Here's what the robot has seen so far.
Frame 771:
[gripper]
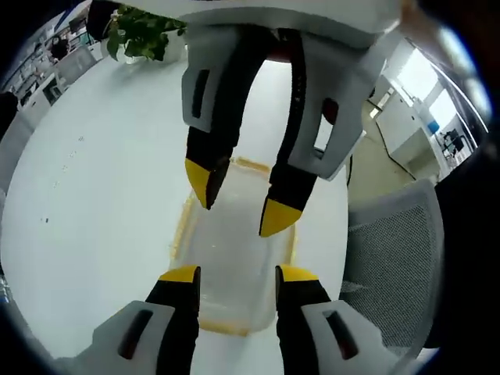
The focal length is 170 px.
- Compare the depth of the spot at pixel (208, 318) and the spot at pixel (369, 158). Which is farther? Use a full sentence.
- For the spot at pixel (208, 318) versus the spot at pixel (369, 158), the deeper object is the spot at pixel (369, 158).
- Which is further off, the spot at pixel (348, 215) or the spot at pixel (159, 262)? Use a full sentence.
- Of the spot at pixel (348, 215) and the spot at pixel (159, 262), the one with the larger depth is the spot at pixel (348, 215).
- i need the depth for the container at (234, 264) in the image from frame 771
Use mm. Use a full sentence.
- The estimated depth of the container at (234, 264) in the image from frame 771 from the camera is 202 millimeters.
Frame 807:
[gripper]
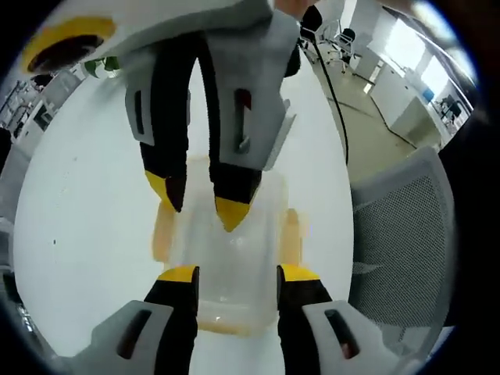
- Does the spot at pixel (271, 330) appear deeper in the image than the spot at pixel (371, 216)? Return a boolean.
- false
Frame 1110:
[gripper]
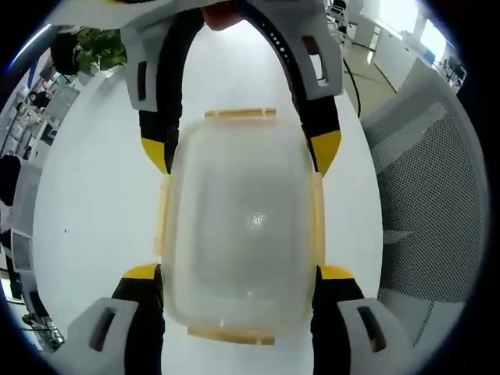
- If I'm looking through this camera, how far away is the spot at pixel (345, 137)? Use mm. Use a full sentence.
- In this image, the depth of the spot at pixel (345, 137) is roughly 193 millimeters.
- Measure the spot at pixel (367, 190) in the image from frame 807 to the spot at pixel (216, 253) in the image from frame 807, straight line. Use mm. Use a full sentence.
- From the spot at pixel (367, 190) in the image from frame 807 to the spot at pixel (216, 253) in the image from frame 807 it is 264 millimeters.
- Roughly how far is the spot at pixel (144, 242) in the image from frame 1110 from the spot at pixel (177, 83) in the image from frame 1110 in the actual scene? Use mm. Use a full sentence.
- Going straight from the spot at pixel (144, 242) in the image from frame 1110 to the spot at pixel (177, 83) in the image from frame 1110 covers 191 millimeters.
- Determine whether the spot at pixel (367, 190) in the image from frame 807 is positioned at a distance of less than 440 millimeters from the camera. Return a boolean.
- true
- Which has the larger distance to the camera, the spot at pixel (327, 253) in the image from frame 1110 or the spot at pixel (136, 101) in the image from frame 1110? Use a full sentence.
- As for the spot at pixel (327, 253) in the image from frame 1110 and the spot at pixel (136, 101) in the image from frame 1110, the farther away is the spot at pixel (327, 253) in the image from frame 1110.
